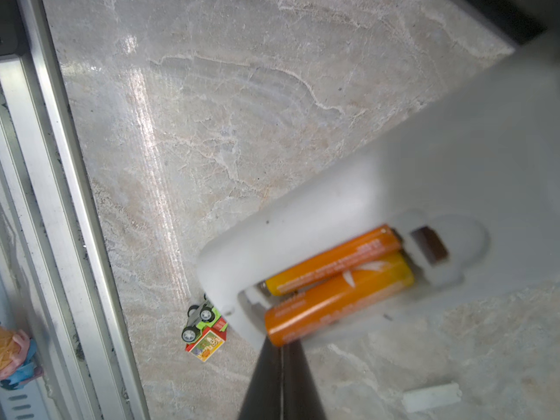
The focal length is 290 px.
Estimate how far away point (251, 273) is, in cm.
8.8
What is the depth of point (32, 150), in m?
0.249
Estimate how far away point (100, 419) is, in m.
0.303
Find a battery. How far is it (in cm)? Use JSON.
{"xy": [360, 287], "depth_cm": 7.9}
